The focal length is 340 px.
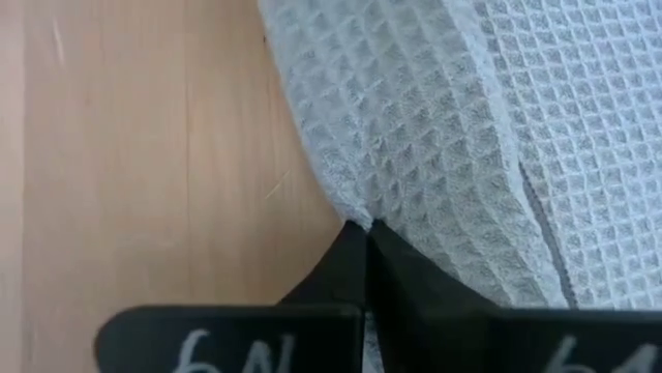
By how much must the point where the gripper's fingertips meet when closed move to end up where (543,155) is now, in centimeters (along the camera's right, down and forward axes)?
(6.2, -2.9, 0.6)

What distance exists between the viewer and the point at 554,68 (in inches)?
4.73

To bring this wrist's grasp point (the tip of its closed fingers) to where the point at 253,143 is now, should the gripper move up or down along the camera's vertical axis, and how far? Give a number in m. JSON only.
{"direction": "up", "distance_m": 0.032}

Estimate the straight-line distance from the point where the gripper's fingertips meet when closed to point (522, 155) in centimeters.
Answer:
6.2

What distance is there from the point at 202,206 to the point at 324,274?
4.9cm

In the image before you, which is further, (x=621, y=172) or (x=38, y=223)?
(x=621, y=172)

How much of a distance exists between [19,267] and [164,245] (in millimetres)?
37

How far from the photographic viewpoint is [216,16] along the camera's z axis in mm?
105

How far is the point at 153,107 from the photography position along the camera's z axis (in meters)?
0.097

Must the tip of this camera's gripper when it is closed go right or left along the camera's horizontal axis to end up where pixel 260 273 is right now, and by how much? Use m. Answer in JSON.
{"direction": "left", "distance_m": 0.033}

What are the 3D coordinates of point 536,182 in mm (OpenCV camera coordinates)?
(70, -2, 114)

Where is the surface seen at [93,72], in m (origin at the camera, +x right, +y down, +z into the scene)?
(-0.068, -0.033, 0.095)

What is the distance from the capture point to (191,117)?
99 mm

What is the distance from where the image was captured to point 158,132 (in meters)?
0.097

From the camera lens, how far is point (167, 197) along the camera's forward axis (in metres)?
0.098

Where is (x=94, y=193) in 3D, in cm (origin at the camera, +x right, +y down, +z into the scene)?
(-6.7, 0.2, 9.5)

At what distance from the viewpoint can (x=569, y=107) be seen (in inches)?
4.73

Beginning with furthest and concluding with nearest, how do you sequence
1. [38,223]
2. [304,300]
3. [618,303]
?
1. [618,303]
2. [38,223]
3. [304,300]

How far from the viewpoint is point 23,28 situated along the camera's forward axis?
3.66 inches

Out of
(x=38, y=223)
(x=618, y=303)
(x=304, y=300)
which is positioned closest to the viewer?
(x=304, y=300)

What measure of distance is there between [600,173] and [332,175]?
0.317ft

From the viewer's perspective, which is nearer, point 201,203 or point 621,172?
point 201,203

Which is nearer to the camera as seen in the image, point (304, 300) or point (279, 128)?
point (304, 300)

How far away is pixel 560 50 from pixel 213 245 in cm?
13.8

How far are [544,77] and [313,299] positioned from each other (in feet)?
0.377

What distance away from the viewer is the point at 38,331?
0.092 metres

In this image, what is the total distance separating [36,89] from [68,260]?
4.8 cm
